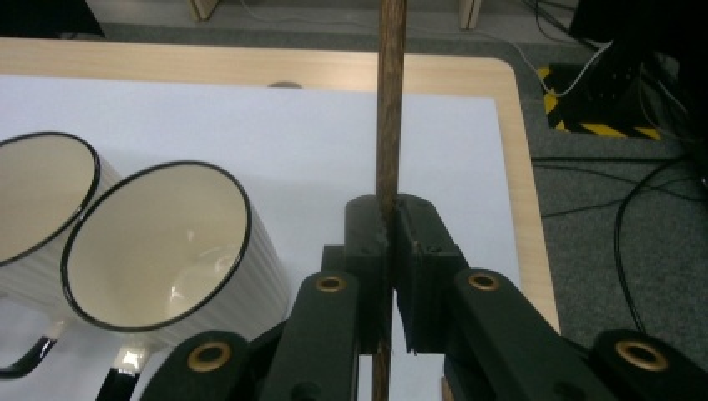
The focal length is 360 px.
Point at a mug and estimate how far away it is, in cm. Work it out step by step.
Pixel: (55, 171)
Opposite edges: (59, 132), (59, 336)
Size in the image = 336 - 132 = 204 px
Actual size ≈ 12.1 cm
Depth = focal length · actual size / size in the image = 360 · 12.1 / 204 = 21.4 cm
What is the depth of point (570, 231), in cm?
101.4
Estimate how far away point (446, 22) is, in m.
1.594
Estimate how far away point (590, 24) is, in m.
1.185
